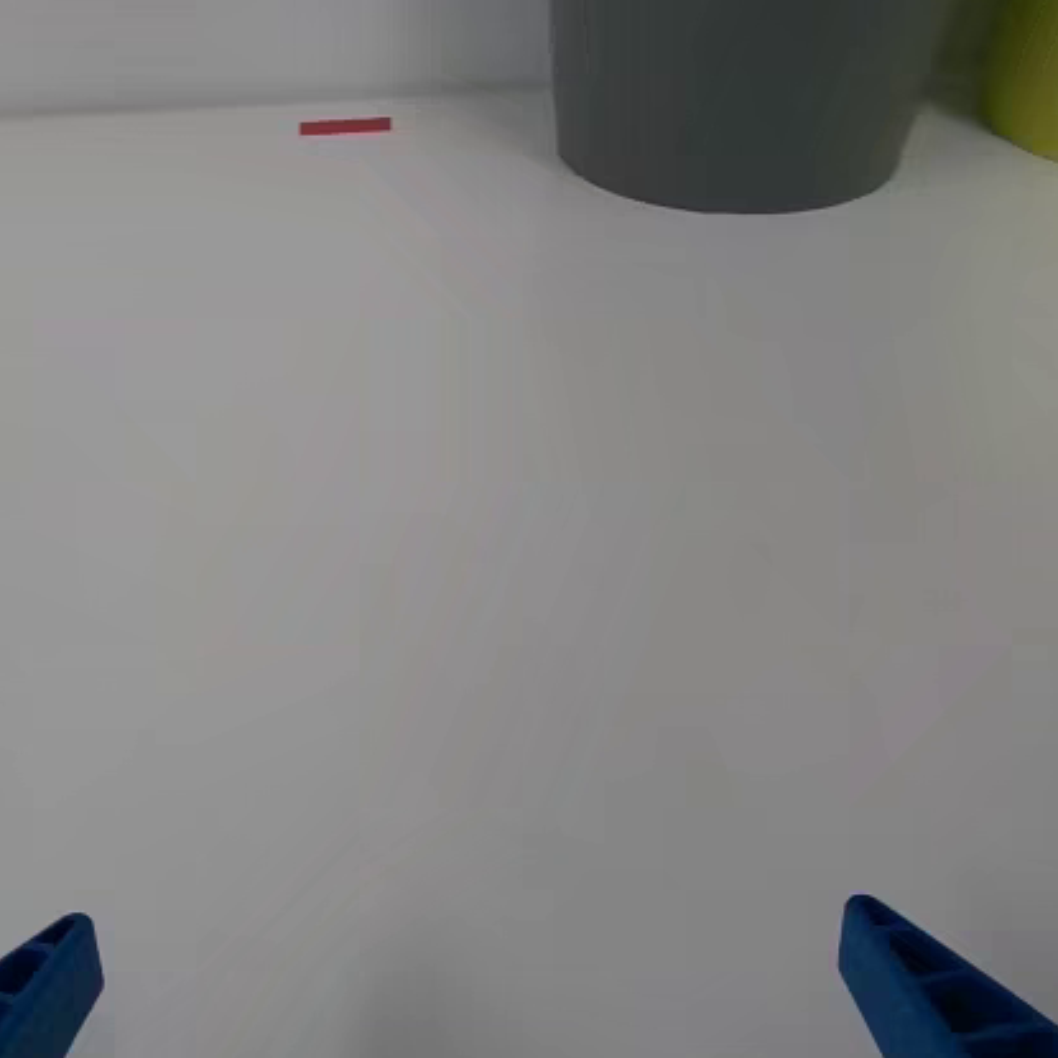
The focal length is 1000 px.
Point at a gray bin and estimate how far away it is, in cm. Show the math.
Pixel: (697, 19)
Edge pixels: (554, 20), (944, 20)
Size in pixels = 944 − 554 = 390 px
Real size ≈ 15.2 cm
Distance from the camera = focal length × real size / size in pixels = 1000 × 15.2 / 390 = 39.0 cm
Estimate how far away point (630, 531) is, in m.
0.270
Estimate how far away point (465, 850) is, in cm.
20.1
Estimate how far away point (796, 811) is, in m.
0.207
